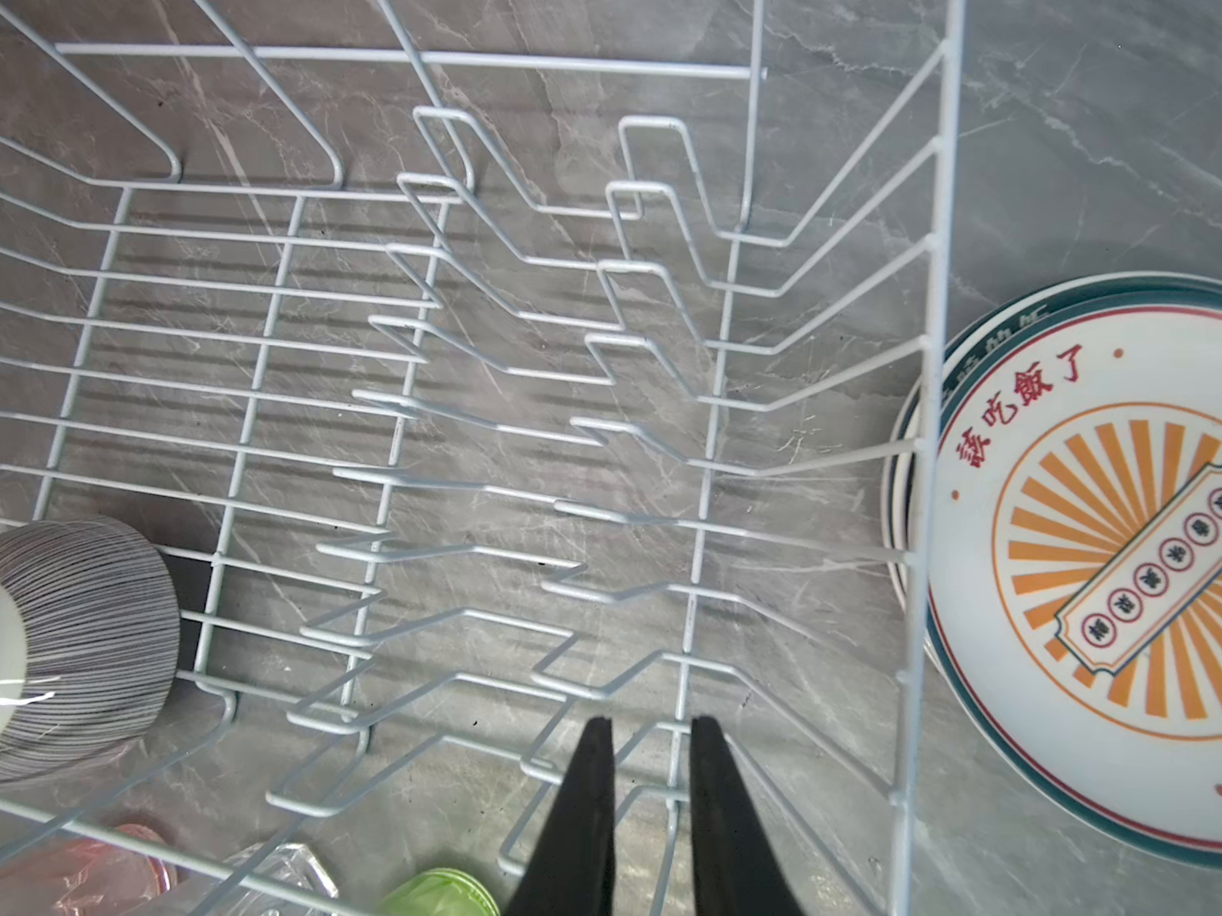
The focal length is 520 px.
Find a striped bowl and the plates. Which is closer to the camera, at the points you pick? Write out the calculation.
Striped bowl: at (75, 625), depth ≈ 21.9 cm
Plates: at (1138, 560), depth ≈ 19.0 cm
Depths: 19.0 < 21.9
Closer to the camera: plates
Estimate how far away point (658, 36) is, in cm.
28.1
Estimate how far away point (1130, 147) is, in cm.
24.2
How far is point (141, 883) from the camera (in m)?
0.256
